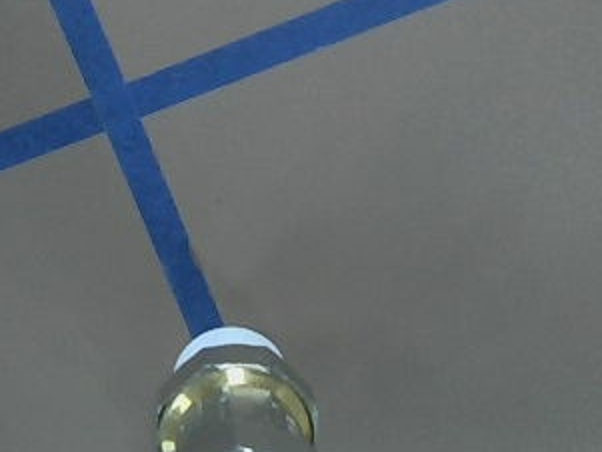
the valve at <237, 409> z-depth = 0.218 m
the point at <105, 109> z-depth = 0.241 m
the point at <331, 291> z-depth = 0.261 m
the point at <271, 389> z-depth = 0.228 m
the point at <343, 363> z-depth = 0.267 m
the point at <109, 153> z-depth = 0.244 m
